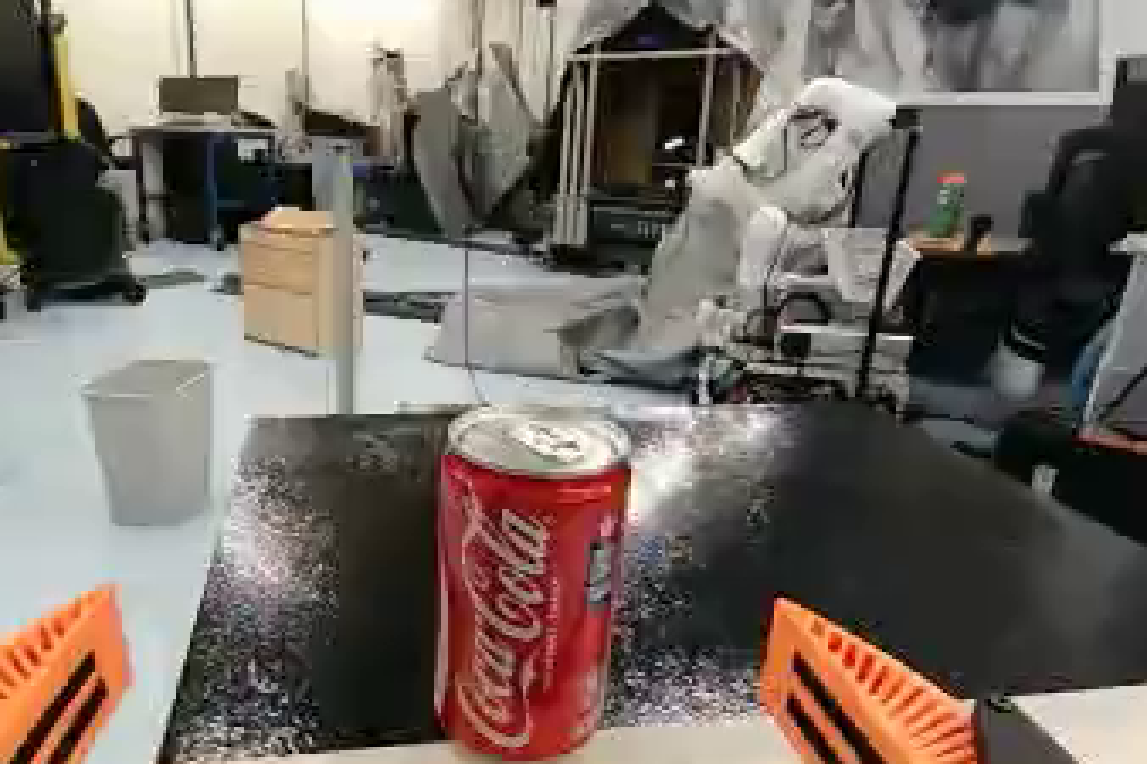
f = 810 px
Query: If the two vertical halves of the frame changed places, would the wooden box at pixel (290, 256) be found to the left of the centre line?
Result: No.
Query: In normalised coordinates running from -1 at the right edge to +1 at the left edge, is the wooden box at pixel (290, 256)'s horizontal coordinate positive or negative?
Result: Positive.
